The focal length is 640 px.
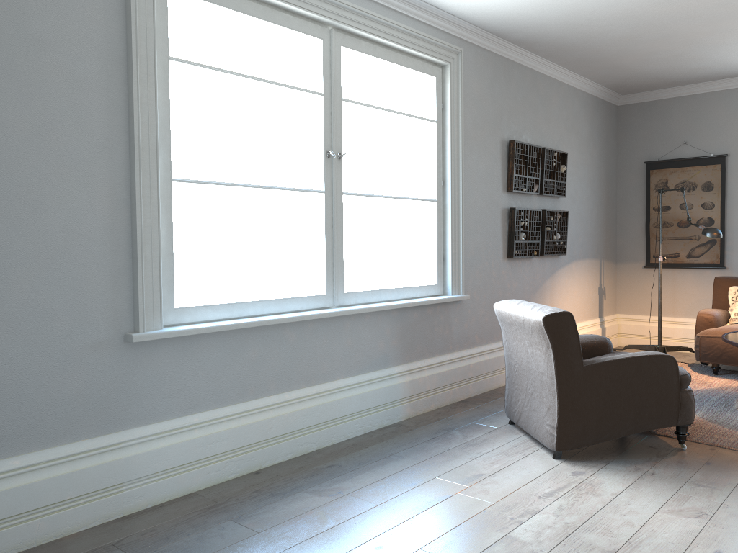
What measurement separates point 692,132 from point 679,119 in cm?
19

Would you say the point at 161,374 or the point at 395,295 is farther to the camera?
the point at 395,295

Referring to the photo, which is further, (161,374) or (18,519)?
(161,374)

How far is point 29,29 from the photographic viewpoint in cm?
244

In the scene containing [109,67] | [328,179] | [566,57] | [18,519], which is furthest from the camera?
[566,57]

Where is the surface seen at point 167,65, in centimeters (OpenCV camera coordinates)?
(-92, -95, 293)

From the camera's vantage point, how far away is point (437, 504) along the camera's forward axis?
111 inches

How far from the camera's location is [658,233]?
6755mm

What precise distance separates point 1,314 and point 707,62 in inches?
230

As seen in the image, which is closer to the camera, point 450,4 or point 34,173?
point 34,173

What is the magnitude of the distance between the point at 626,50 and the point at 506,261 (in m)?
2.02

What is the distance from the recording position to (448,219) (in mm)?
4605

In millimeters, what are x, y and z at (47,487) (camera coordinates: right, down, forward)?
(-1250, 835, 2482)

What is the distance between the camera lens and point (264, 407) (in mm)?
3321

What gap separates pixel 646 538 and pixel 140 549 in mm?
1935

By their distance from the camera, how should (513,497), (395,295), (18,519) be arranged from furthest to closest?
(395,295) → (513,497) → (18,519)

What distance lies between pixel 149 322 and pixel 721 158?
5838 millimetres

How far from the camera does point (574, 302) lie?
6257mm

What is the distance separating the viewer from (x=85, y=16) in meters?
2.60

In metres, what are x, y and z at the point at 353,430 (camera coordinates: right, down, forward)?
(-0.09, 0.95, 3.81)

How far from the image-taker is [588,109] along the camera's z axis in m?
6.43

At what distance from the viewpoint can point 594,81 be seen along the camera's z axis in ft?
20.7

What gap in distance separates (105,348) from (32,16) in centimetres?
134
